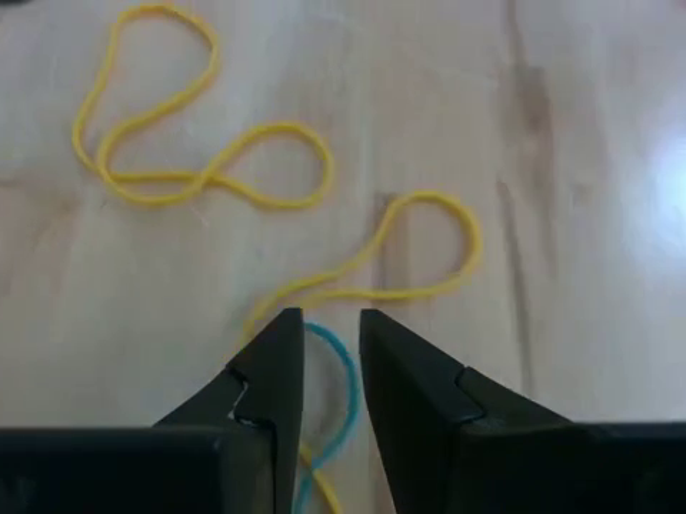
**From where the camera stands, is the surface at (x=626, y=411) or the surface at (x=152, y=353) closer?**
surface at (x=152, y=353)

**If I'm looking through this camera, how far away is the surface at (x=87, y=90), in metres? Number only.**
0.143

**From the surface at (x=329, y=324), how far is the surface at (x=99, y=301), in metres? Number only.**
0.063

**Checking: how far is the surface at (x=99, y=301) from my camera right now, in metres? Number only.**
0.120

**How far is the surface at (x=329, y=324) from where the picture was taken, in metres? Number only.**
0.131

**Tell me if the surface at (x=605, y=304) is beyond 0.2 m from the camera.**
No.

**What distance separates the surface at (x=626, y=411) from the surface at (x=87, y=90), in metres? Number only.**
0.190

